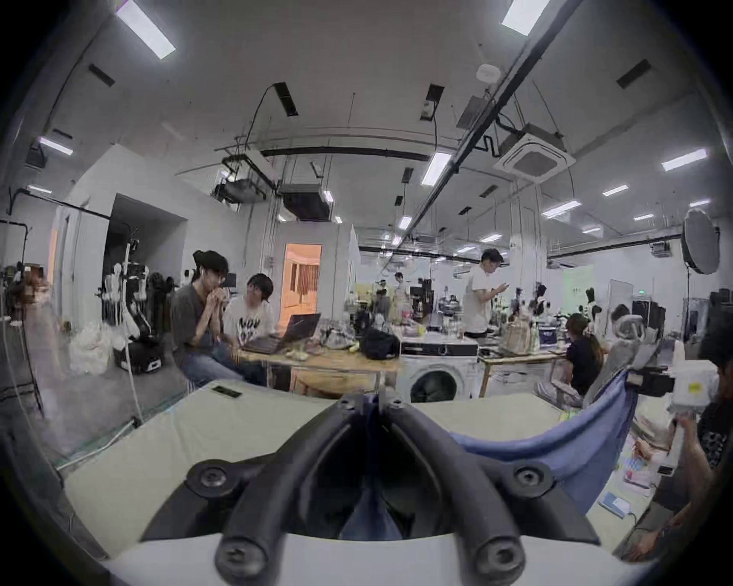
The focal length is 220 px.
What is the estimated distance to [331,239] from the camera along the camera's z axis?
623.5 centimetres

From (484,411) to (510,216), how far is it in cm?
726.5

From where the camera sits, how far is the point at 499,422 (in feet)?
2.686

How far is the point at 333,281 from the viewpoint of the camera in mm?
6299

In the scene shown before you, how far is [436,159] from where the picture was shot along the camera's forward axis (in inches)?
120.67

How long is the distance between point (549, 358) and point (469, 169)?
20.383 feet

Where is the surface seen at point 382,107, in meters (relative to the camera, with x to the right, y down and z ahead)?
(0.348, -4.094, 3.598)

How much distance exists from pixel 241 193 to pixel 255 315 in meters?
4.678

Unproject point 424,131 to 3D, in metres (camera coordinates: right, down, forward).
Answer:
(1.397, -3.963, 4.205)

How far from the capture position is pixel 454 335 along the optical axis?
1.529 metres

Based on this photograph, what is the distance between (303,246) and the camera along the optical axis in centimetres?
630.6

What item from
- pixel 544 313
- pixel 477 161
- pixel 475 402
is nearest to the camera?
pixel 475 402

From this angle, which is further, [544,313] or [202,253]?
[544,313]

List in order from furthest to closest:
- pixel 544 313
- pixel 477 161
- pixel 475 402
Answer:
pixel 477 161, pixel 544 313, pixel 475 402

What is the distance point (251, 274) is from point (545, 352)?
6.393 m

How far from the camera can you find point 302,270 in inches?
249.52

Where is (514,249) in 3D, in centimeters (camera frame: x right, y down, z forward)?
(468.7, -142.1, 580.0)

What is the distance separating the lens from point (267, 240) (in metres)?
5.724

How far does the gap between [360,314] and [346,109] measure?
455.1cm

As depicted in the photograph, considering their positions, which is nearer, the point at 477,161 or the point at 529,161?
the point at 529,161

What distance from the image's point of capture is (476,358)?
54.52 inches

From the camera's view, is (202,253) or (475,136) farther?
(475,136)

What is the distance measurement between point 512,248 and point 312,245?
6315mm
